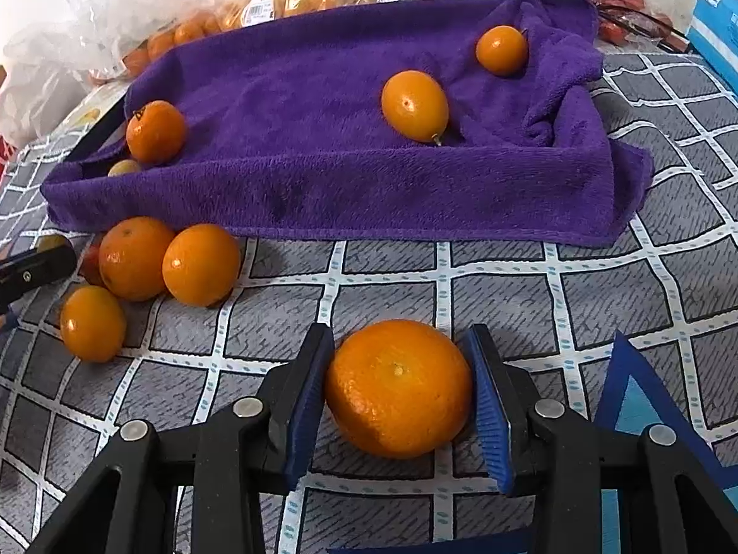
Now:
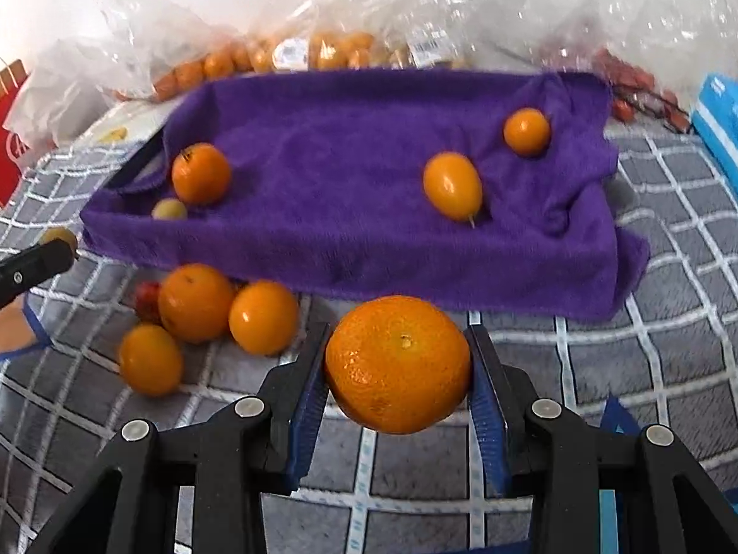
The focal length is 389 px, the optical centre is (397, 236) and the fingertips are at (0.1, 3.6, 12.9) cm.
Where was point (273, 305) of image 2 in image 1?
[207, 248]
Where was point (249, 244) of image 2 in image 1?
[188, 188]
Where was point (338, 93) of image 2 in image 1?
[303, 39]
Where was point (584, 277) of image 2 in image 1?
[573, 188]
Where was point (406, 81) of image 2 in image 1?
[372, 18]
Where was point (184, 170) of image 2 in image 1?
[137, 129]
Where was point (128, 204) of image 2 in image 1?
[86, 172]
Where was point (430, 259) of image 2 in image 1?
[379, 177]
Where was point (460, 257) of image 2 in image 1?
[414, 171]
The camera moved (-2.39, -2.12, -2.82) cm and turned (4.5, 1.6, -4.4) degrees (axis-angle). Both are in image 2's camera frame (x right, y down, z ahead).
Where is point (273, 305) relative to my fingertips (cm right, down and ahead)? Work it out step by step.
Same point in image 1: (207, 248)
Lens distortion: too large to triangulate
Depth: about 16.2 cm
Right of the camera: about -5.4 cm
Down from the camera: about 3.0 cm
From the fingertips = (right, down, depth) - fingertips = (-5.4, 3.0, 16.2) - (0.1, 3.6, 12.9) = (-5.5, -0.6, 3.3) cm
Would the fingertips close on that exact spot? no
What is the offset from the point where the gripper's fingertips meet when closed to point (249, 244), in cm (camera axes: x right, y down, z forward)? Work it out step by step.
Same point in image 1: (188, 188)
Lens distortion: too large to triangulate
Depth: about 18.0 cm
Right of the camera: about -7.3 cm
Down from the camera: about 0.4 cm
From the fingertips = (right, down, depth) - fingertips = (-7.3, 0.4, 18.0) - (0.1, 3.6, 12.9) = (-7.4, -3.2, 5.1) cm
Would the fingertips close on that exact spot? no
